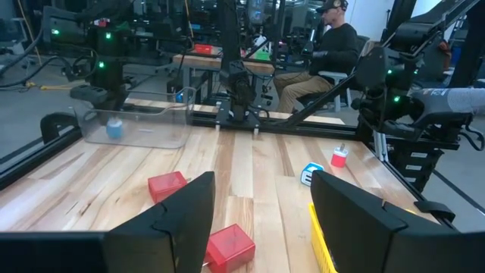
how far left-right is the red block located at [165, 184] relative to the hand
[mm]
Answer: 140 millimeters to the left
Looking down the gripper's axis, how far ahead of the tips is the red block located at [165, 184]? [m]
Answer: 0.256 meters
